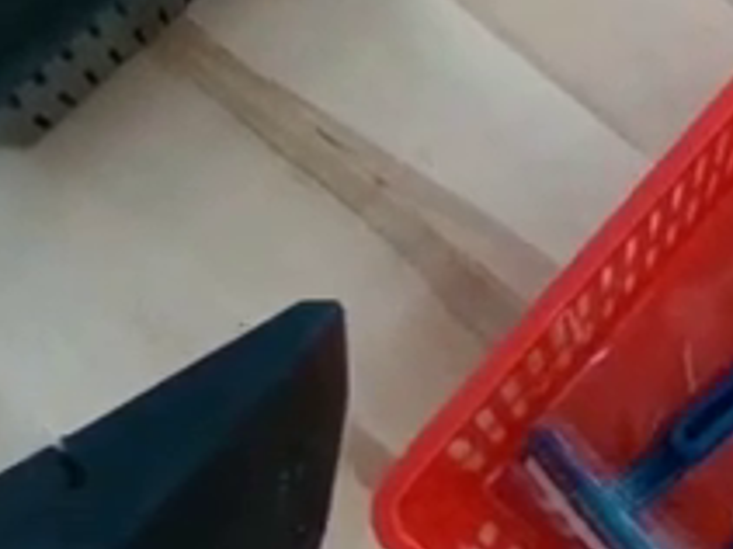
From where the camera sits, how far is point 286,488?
9.4 cm

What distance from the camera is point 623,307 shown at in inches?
9.53

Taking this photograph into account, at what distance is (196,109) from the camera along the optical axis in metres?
0.270

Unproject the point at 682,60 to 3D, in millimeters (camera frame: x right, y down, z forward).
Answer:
(75, -51, 260)

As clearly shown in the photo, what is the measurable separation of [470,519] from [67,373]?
0.094 metres

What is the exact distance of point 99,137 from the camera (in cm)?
27.1

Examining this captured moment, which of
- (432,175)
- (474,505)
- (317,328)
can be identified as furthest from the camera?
(432,175)

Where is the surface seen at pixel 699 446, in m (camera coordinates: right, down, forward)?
(0.070, 0.036, 0.233)

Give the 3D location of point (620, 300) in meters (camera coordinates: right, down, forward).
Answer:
(0.054, 0.006, 0.236)

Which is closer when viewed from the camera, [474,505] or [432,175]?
[474,505]

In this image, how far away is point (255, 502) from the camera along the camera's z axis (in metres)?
0.088

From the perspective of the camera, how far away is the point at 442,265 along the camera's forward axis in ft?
0.846

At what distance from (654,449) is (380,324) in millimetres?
66

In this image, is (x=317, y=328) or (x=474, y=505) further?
(x=474, y=505)

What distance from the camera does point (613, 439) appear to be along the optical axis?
244 mm

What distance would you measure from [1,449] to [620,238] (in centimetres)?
14.2

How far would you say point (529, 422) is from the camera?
24.7 cm

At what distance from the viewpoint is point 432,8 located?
268 millimetres

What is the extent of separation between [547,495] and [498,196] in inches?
2.68

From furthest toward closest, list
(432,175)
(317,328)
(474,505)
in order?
(432,175) > (474,505) > (317,328)

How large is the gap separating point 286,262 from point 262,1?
0.206 feet

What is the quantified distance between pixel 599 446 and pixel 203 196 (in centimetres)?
10.4
